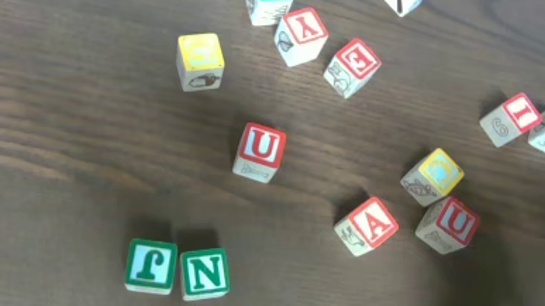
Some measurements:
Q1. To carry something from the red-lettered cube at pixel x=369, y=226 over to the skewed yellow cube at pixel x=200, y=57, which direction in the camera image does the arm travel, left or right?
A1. Left.

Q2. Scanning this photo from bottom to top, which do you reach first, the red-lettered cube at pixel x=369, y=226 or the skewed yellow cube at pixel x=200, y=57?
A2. The red-lettered cube.

